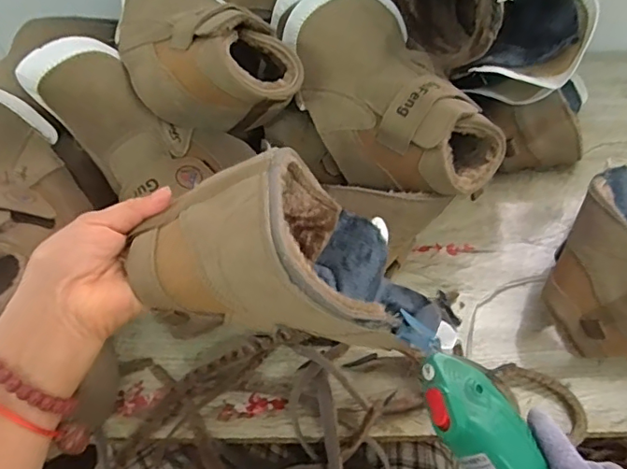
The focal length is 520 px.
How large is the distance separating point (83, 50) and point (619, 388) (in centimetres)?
63.5

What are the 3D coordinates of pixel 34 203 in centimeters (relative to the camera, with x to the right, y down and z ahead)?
(-26.4, -3.0, 50.2)

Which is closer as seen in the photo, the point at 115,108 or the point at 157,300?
the point at 157,300

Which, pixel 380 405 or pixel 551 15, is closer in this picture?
pixel 380 405

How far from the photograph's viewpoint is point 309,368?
1.725ft

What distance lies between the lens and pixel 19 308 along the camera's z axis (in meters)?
0.303

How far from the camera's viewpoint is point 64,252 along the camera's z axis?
1.035ft

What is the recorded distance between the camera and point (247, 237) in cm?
29.2

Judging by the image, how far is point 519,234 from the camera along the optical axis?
0.648 m

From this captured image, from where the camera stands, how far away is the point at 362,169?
0.548 meters

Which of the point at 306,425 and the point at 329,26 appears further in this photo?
the point at 329,26

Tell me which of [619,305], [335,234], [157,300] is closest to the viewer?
[157,300]

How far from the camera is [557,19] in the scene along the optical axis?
1.883 feet

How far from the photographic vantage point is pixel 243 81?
47.2 cm

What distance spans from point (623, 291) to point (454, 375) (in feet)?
0.869

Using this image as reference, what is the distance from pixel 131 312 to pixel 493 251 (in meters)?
0.444

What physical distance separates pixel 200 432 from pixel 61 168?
1.015 ft

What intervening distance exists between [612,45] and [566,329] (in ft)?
1.948

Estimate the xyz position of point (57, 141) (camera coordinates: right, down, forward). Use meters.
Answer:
(-0.281, -0.102, 0.580)

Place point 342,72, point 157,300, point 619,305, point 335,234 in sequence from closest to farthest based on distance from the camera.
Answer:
point 157,300
point 335,234
point 619,305
point 342,72

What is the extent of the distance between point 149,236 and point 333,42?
32.9 centimetres

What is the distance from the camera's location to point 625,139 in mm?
745

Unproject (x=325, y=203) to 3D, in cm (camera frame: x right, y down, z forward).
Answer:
(1.1, -2.7, 45.2)
